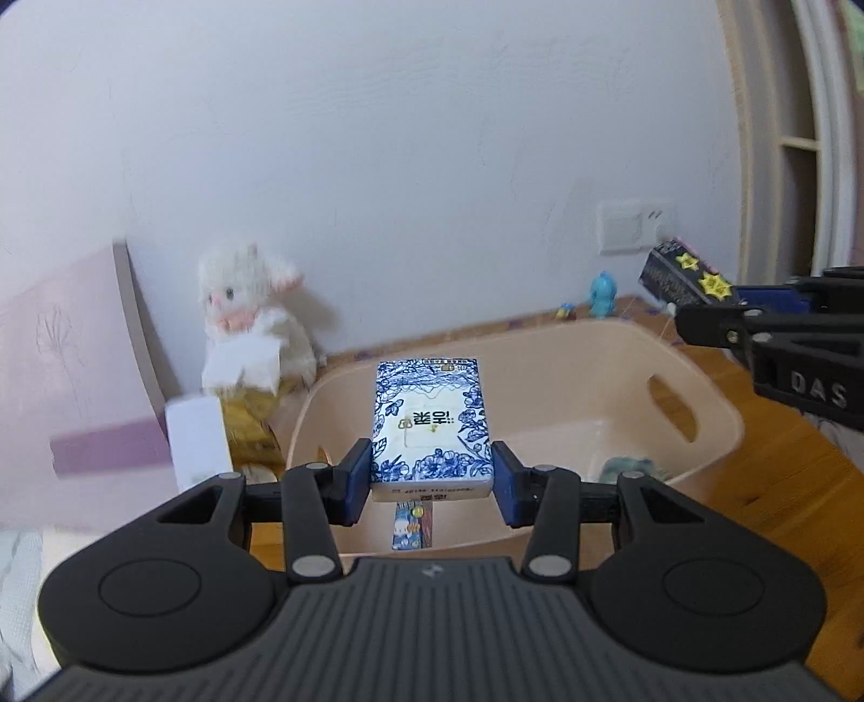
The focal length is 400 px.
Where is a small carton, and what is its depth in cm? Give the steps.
Position in the image: (430, 432)
Edges: (373, 431), (487, 428)
Apparent span = sqrt((487 - 373)^2 + (431 - 428)^2) = 114 px
True span ≈ 4.1 cm
Distance from the camera = focal length * true span / apparent span = 400 * 4.1 / 114 = 14.4 cm
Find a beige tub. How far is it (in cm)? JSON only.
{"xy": [565, 391], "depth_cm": 38.6}
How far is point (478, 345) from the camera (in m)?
0.359
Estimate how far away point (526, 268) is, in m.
0.639
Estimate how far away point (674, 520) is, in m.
0.075
